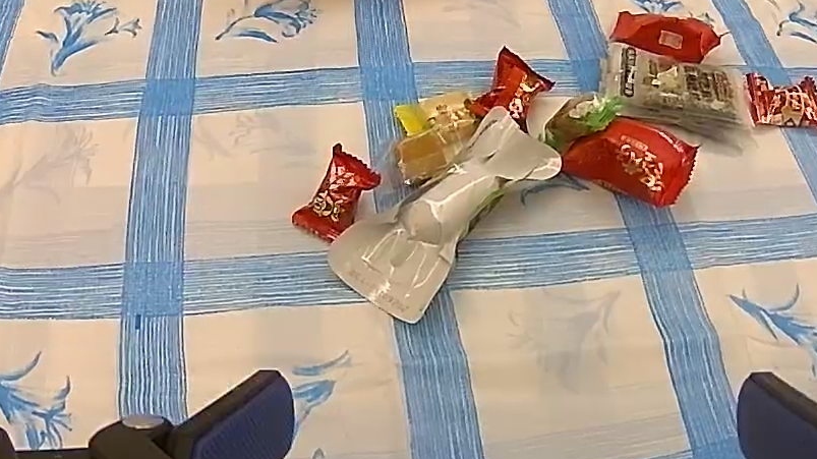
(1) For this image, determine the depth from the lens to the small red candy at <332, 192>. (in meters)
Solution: 0.33 m
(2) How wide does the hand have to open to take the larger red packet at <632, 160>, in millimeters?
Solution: 36 mm
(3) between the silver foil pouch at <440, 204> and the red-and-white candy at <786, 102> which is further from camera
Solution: The red-and-white candy
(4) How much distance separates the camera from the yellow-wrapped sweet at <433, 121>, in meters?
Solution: 0.37 m
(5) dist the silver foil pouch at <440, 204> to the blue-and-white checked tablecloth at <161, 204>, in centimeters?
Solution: 13 cm
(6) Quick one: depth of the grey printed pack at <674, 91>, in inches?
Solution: 16 in
